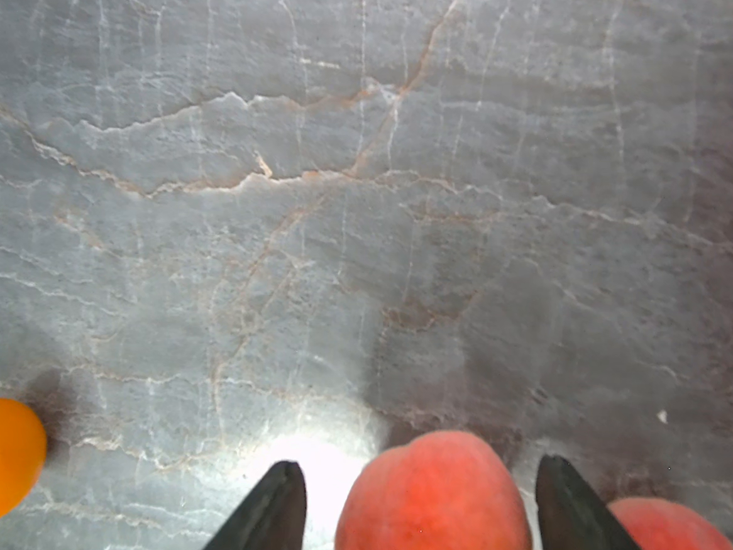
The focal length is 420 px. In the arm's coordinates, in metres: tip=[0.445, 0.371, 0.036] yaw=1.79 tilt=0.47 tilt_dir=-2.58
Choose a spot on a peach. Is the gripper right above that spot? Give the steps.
Peach: at (432, 523)
Going straight down, the gripper lands at: (413, 481)
Gap right in the picture ~ 0.006 m
Gap up in the picture ~ -0.001 m
Picture right, in the arm's axes = (cos(yaw), sin(yaw)) = (cos(1.79), sin(1.79)) = (-0.217, 0.976)
Picture up, in the arm's axes = (-sin(yaw), cos(yaw)) = (-0.976, -0.217)
Move = gap right * picture right + gap up * picture up = 0.006 * (-0.217, 0.976) + (-0.001) * (-0.976, -0.217) = (0.000, 0.006) m
Goal = tip + move = (0.445, 0.371) + (0.000, 0.006) = (0.445, 0.377) m
Distance to move = sqrt(0.000**2 + 0.006**2) = 0.006 m
Lined up (within 0.02 m)? 0.006 < 0.02, so yes
